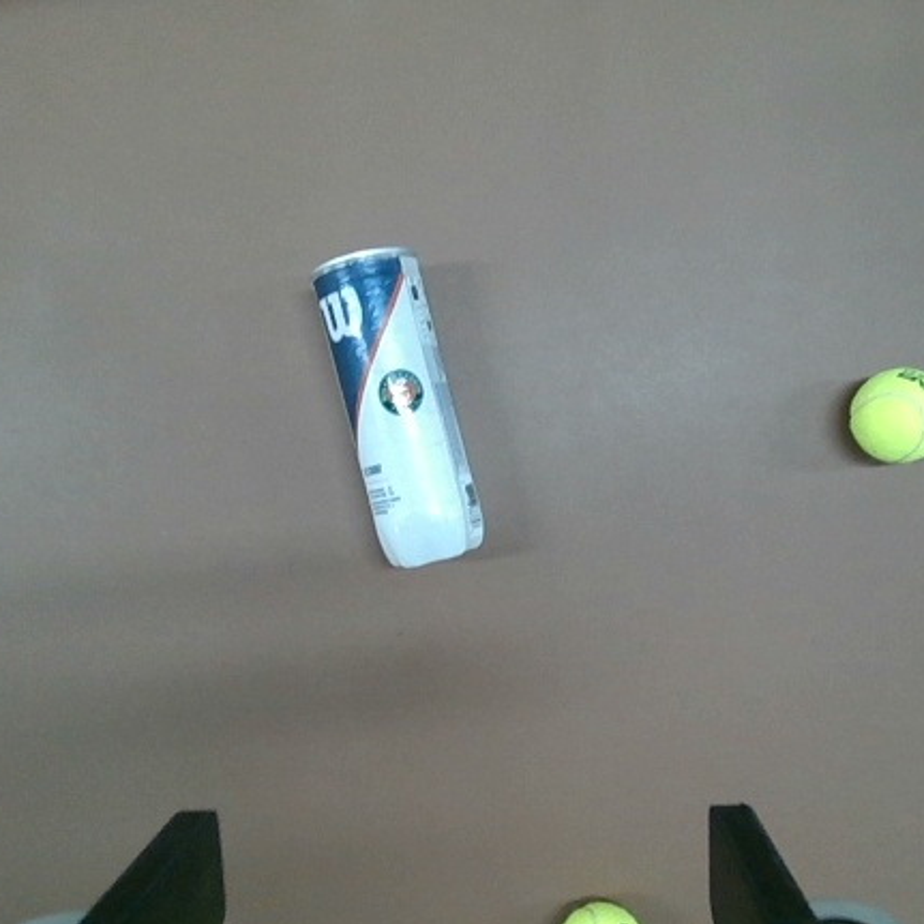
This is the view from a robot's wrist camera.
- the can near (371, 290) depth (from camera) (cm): 53.7
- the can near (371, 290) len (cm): 20.9
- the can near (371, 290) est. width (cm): 6.9
